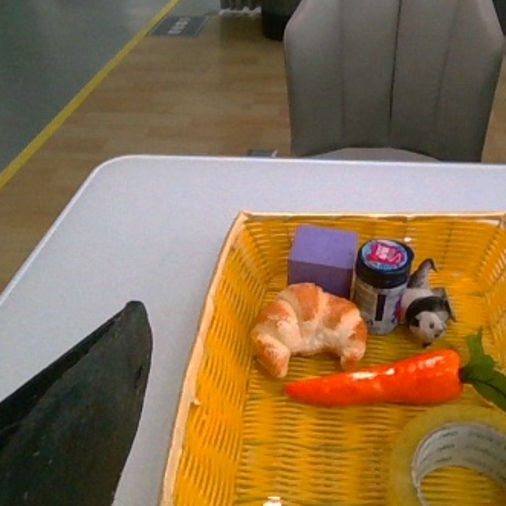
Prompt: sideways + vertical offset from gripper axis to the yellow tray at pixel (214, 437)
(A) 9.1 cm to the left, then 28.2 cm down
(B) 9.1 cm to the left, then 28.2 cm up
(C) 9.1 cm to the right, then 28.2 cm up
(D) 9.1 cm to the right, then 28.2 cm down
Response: A

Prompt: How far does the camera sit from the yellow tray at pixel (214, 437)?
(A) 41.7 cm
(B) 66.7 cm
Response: A

